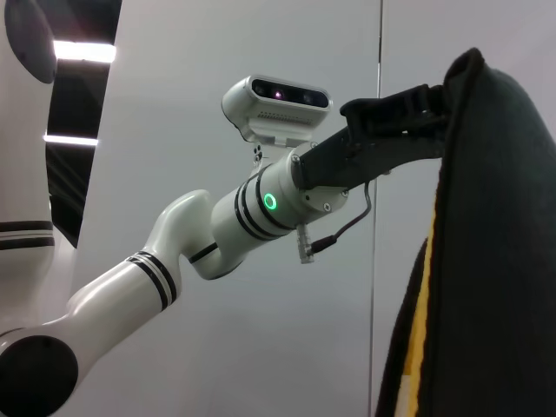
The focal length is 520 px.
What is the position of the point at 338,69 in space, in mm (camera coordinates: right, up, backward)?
(86, 221, -833)

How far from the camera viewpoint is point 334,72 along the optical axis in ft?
2.73

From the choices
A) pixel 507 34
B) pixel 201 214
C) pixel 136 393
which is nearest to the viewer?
pixel 201 214

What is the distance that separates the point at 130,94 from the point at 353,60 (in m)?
0.35

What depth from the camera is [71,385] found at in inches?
14.91

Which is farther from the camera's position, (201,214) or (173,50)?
(173,50)

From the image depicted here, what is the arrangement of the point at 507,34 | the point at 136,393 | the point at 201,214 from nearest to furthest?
the point at 201,214 < the point at 136,393 < the point at 507,34

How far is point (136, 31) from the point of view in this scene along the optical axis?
0.84 m

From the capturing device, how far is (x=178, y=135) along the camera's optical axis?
0.80 m

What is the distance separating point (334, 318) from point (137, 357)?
27.2 cm

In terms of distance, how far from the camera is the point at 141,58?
2.723ft

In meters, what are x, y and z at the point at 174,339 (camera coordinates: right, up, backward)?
(-0.148, -0.175, -0.714)

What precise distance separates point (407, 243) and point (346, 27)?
36.2 cm

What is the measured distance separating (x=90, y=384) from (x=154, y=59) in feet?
1.60

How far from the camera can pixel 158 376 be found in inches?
27.62

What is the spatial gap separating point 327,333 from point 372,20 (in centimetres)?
50.0

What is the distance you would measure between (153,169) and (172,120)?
84 millimetres

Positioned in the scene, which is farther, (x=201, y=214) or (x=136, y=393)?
(x=136, y=393)

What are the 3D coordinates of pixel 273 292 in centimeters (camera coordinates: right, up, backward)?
(-1.5, -11.6, -74.0)

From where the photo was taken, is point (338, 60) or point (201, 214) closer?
point (201, 214)

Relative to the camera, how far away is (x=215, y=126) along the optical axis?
0.81m

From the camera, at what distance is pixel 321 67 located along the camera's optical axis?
0.83 m

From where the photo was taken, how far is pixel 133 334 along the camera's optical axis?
0.72 metres
